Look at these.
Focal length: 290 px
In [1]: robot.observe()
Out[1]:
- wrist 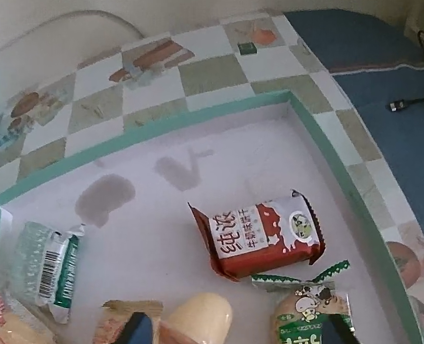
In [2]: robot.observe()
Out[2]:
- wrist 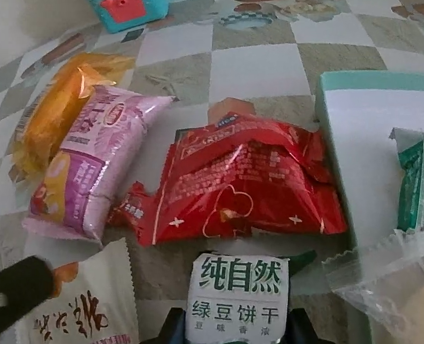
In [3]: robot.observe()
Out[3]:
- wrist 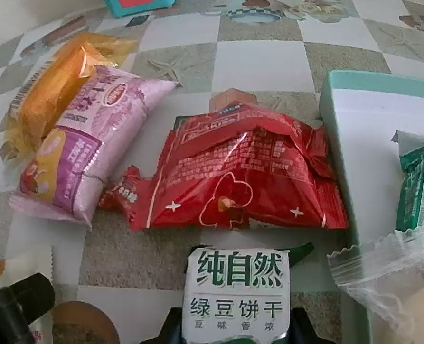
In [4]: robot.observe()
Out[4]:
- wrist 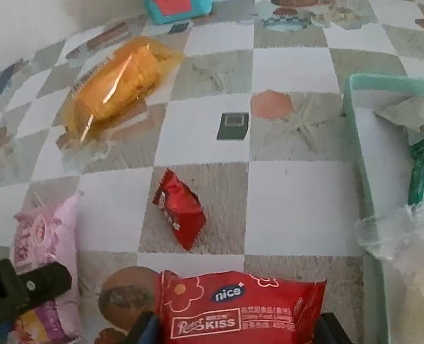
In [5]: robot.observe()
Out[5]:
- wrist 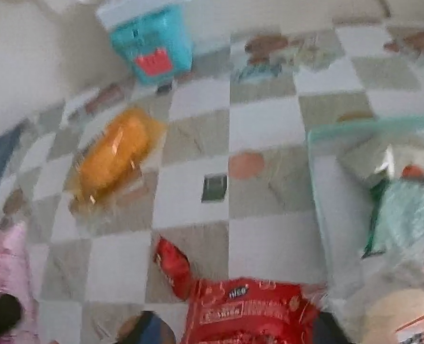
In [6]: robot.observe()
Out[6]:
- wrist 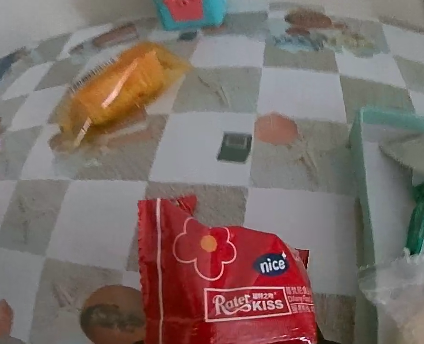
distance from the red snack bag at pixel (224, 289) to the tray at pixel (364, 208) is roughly 10.1 cm
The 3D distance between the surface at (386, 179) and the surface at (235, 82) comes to 13.9 cm.
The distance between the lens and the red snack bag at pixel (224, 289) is 7.4 cm.
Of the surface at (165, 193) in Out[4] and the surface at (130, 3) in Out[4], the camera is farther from the surface at (130, 3) in Out[4].
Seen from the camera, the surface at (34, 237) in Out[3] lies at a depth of 15.3 cm.
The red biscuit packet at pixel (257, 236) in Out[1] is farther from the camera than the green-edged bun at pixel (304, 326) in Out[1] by 3.0 cm.
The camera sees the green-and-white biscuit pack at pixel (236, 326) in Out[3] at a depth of 9.3 cm.
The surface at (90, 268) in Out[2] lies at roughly 12.9 cm from the camera.
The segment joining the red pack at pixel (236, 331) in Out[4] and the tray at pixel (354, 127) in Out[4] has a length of 12.6 cm.
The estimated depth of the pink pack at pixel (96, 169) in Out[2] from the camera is 14.5 cm.
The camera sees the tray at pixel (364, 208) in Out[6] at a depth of 13.7 cm.
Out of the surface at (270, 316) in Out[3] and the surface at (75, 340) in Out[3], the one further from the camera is the surface at (75, 340) in Out[3].
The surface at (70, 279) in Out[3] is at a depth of 13.6 cm.
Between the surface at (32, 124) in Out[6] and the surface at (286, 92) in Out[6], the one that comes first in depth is the surface at (286, 92) in Out[6].
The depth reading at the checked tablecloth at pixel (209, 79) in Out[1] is 30.5 cm.
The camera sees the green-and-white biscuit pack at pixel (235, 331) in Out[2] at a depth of 9.5 cm.
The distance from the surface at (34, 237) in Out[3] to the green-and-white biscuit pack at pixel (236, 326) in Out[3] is 13.5 cm.
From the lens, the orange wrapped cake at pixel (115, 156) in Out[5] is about 25.3 cm away.
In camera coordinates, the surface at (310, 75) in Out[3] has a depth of 18.8 cm.
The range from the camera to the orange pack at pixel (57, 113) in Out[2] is 17.9 cm.
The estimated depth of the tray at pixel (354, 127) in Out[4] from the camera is 15.2 cm.
